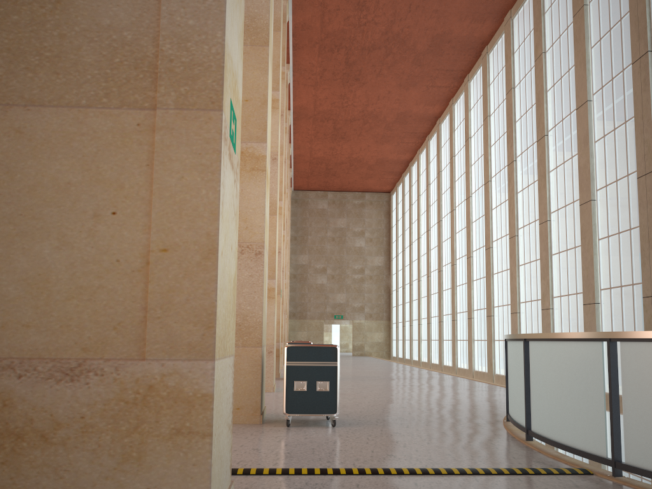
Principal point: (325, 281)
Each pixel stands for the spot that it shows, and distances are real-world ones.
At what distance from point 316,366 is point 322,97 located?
29.4 metres

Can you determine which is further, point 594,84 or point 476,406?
point 594,84

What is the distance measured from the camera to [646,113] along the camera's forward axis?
16.1 metres

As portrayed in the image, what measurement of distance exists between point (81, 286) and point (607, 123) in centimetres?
1858

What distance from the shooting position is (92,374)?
4.43 meters

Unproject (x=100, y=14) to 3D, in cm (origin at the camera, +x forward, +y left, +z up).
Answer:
(476, 191, 225)

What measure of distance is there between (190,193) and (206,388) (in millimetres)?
1583

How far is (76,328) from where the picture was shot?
4486 mm

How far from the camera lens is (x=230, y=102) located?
17.0 feet

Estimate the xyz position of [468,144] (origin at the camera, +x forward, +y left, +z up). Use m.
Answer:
(32.98, -8.33, 7.99)

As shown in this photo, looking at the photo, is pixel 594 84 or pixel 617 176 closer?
pixel 617 176

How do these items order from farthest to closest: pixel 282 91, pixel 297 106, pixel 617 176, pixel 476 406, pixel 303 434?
pixel 297 106 → pixel 282 91 → pixel 617 176 → pixel 476 406 → pixel 303 434

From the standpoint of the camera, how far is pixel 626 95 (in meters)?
17.4

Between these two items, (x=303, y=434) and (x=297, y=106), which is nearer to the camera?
(x=303, y=434)

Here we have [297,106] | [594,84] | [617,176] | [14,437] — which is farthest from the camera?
[297,106]

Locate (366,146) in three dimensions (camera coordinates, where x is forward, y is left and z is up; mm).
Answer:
(45935, -3296, 10980)

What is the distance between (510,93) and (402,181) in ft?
90.2

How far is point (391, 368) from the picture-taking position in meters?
33.4

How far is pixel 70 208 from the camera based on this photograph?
15.0 ft

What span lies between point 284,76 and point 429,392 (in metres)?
15.6

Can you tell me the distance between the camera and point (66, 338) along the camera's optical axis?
4.47 m

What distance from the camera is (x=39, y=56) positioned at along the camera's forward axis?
4.69 m

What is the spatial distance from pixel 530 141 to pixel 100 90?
22991 mm
